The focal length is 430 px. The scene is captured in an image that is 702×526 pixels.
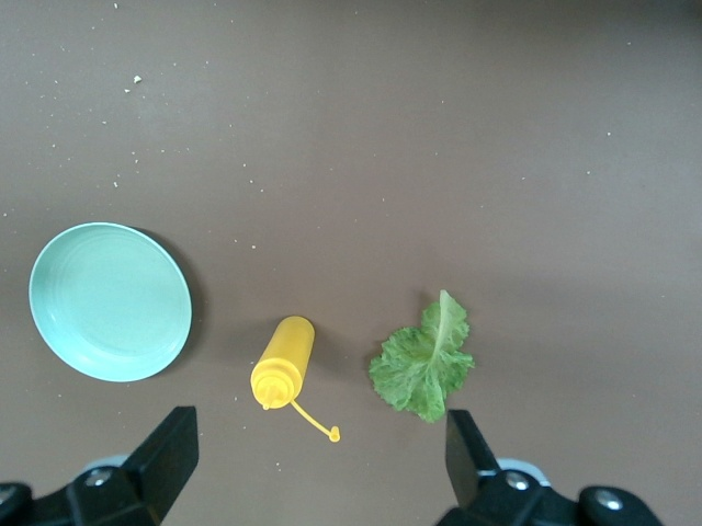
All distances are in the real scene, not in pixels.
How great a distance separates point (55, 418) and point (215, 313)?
27.5 cm

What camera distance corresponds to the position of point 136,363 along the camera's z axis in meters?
0.530

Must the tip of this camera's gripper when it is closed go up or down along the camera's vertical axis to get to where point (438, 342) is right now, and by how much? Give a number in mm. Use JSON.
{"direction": "down", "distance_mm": 31}

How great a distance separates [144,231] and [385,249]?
0.289m

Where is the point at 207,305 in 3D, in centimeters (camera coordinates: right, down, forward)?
(-18.0, 5.0, 52.2)

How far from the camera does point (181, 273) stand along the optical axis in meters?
0.494

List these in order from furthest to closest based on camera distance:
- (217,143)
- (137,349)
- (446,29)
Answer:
1. (137,349)
2. (217,143)
3. (446,29)

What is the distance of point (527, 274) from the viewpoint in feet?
1.623

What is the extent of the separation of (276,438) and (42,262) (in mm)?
358

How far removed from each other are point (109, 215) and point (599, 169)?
0.569m

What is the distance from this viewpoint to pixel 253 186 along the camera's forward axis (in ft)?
1.607

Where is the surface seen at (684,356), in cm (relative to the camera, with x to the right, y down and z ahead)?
(39.7, 11.0, 50.5)

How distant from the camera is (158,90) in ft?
1.554

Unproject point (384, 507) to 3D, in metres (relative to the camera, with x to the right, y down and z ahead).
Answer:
(0.041, 0.328, 0.568)

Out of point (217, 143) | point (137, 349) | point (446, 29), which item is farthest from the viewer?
point (137, 349)

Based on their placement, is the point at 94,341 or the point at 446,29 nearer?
the point at 446,29

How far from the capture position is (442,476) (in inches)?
21.83

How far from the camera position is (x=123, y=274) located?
51.4 centimetres

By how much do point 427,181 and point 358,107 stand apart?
0.112m

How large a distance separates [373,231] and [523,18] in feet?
0.906

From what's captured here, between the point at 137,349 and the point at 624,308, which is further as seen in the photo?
the point at 137,349

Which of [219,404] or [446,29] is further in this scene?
[219,404]

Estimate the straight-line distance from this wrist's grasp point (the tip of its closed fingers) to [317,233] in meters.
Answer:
0.348

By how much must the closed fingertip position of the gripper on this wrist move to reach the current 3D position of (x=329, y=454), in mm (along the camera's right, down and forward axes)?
(-21, 189, 392)

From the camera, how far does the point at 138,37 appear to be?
1.522 ft

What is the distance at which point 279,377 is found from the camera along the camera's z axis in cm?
37.6

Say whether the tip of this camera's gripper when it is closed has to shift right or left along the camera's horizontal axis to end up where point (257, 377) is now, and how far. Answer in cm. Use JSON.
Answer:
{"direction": "left", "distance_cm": 7.6}
